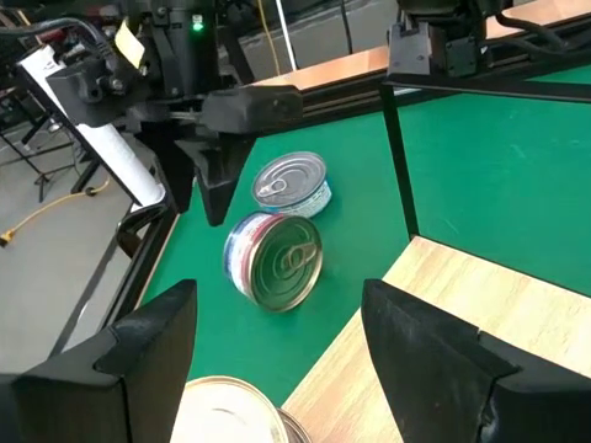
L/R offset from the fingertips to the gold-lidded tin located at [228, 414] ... 0.8in left
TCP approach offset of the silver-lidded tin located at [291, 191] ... 12.1in
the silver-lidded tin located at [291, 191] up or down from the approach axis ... down
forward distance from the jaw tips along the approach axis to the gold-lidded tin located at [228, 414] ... 1.9in
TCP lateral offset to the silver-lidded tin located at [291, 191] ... 1.3in right
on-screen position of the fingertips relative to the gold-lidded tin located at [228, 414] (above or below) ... above
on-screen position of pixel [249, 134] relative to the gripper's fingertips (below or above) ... above
